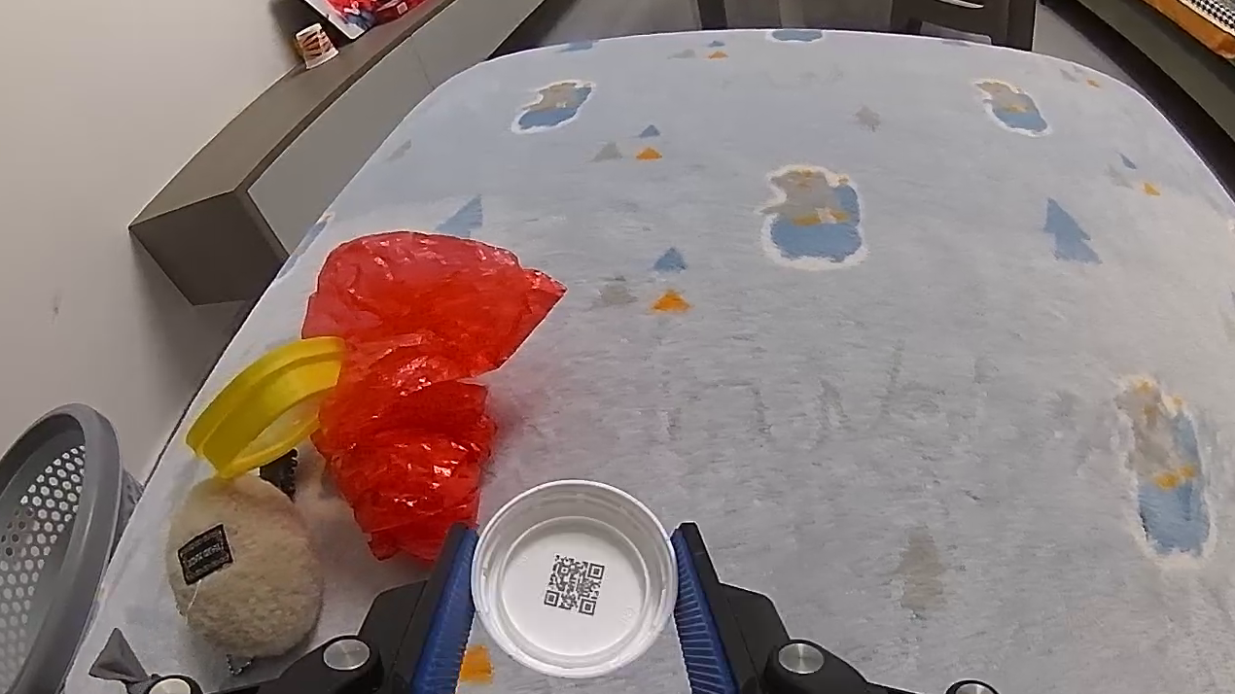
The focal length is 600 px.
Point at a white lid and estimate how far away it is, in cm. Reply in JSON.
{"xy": [571, 566], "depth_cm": 12.3}
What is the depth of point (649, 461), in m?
0.220
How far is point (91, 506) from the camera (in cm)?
26.3
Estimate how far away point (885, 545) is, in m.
0.177
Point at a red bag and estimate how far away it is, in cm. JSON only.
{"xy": [425, 311], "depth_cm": 20.7}
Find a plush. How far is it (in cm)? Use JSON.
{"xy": [241, 566], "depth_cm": 18.3}
